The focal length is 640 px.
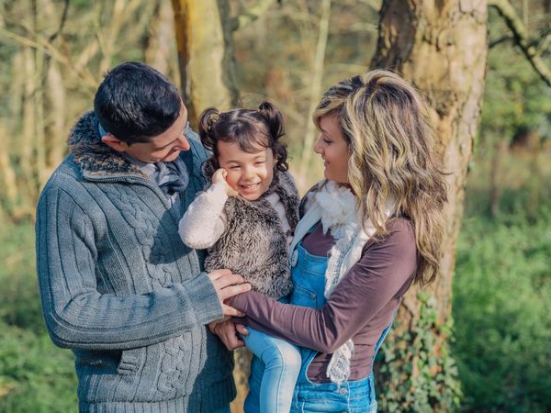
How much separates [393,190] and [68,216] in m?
1.00

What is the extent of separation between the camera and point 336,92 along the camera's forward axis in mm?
2125

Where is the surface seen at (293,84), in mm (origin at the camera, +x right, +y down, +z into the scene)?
(370, -2525, 13347)

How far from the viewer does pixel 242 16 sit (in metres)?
3.89

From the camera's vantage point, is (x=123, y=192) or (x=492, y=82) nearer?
(x=123, y=192)

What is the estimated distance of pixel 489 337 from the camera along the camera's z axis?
5.77 metres

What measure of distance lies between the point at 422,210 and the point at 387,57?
161cm

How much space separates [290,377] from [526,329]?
4.40 metres

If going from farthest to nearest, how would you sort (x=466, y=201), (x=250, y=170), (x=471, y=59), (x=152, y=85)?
(x=466, y=201) > (x=471, y=59) > (x=250, y=170) > (x=152, y=85)

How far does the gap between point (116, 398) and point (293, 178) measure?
1.04 metres

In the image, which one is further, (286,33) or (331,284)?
(286,33)

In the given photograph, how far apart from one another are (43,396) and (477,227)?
6.18 m

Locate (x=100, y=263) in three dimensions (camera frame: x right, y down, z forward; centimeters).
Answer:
(-56, 18, 203)

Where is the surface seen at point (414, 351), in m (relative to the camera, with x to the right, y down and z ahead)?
(0.77, 0.80, 3.57)

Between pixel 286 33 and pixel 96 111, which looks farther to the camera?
pixel 286 33

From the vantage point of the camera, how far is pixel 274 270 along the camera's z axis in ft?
7.37

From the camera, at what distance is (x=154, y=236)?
80.8 inches

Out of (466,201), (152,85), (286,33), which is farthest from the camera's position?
(286,33)

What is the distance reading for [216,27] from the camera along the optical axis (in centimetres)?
336

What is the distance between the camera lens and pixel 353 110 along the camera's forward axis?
2.02 meters

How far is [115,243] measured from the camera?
200cm

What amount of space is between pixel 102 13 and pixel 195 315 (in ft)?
25.4

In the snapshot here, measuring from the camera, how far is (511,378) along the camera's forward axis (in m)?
5.18
